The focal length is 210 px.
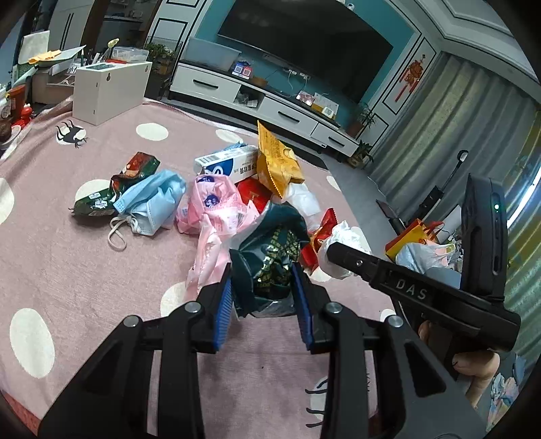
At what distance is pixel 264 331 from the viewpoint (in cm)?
20.1

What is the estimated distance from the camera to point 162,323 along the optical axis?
71mm

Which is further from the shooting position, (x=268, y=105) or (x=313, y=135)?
(x=313, y=135)

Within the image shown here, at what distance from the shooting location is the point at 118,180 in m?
0.20

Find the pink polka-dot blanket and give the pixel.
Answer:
(85,263)

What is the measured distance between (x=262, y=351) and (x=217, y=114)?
1.87 m

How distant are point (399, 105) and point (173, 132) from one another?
9.419 ft

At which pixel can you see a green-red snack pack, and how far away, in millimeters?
(128,179), 201 millimeters

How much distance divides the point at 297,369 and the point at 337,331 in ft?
0.56

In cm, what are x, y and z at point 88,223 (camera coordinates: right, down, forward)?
(-20.3, 0.8, 17.9)

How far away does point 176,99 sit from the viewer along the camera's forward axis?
157.3 cm

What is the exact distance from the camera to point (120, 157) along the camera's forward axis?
10.55 inches

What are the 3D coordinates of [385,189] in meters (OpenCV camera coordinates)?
(1.602, -0.366, 2.377)

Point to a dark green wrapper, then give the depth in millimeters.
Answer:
(271,250), 114 millimeters

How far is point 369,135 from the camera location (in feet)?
7.66

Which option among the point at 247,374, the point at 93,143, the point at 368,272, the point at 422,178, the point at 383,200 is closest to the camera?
the point at 368,272

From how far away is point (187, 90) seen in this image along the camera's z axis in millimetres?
1515

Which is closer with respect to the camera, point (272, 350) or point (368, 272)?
point (368, 272)

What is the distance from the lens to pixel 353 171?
2390mm

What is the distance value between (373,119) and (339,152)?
709 mm
